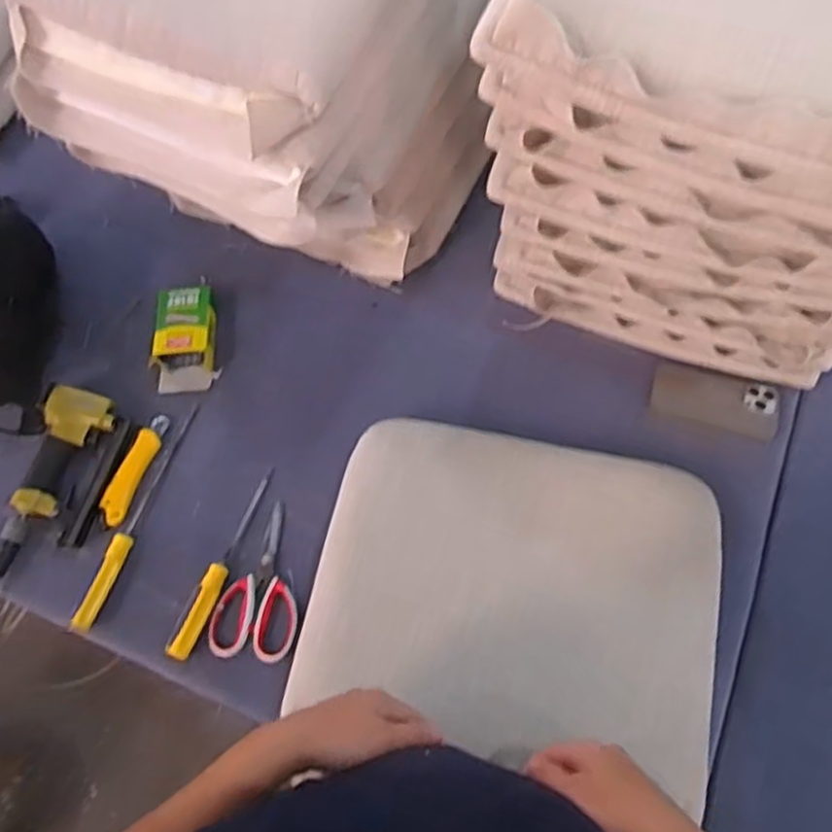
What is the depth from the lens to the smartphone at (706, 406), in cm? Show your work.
Edge pixels: (651, 387), (779, 417)
Physical span across the line of sight ≈ 17.8 cm
Span in pixels = √((779 - 651)² + (417 - 387)²) = 131 px
Focal length ≈ 740 px
Depth = focal length × physical span / span in pixels = 740 × 17.8 / 131 = 100.5 cm
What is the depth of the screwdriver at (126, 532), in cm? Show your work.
Edge pixels: (196, 405), (81, 634)
Physical span across the line of sight ≈ 32.8 cm
Span in pixels = √((196 - 81)² + (634 - 405)²) = 256 px
Depth = focal length × physical span / span in pixels = 740 × 32.8 / 256 = 94.8 cm
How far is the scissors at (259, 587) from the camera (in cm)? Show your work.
Edge pixels: (280, 501), (261, 662)
Physical span across the line of sight ≈ 20.1 cm
Span in pixels = √((280 - 261)² + (662 - 501)²) = 162 px
Depth = focal length × physical span / span in pixels = 740 × 20.1 / 162 = 91.8 cm
